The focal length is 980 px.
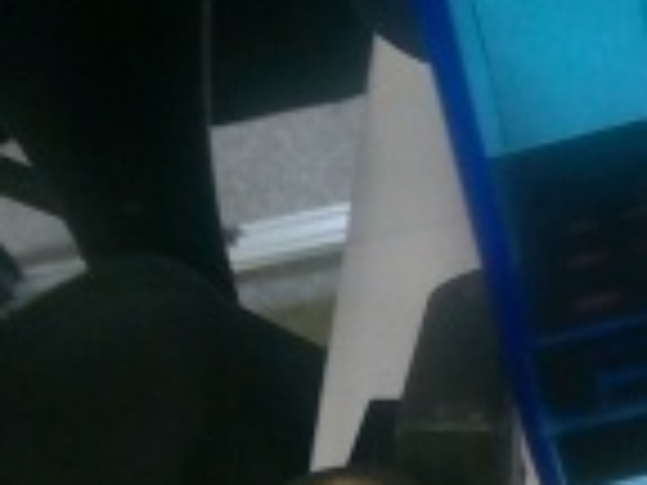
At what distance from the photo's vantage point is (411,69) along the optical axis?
0.343 m

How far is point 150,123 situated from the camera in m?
0.419

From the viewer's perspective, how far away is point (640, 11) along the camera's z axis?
7.8cm

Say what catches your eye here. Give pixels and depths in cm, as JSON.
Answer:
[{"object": "blue stamp", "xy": [608, 136], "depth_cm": 8.0}]

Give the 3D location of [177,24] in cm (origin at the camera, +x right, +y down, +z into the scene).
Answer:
(-5.2, -8.2, 39.5)

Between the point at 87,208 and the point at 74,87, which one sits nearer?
the point at 74,87

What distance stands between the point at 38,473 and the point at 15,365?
0.153 ft

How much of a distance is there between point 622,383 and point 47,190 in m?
0.408

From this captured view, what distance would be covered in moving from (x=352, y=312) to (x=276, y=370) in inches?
2.55

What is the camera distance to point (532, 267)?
0.079 metres

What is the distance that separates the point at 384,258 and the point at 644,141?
194 millimetres

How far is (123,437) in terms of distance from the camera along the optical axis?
0.951 ft

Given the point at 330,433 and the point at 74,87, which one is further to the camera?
the point at 74,87

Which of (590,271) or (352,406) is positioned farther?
(352,406)

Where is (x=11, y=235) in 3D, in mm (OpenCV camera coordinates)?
(-402, -6, 1427)

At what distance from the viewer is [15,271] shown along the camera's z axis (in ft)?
4.578

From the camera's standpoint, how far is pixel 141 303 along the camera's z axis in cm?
32.9

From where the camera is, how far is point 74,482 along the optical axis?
0.280 metres
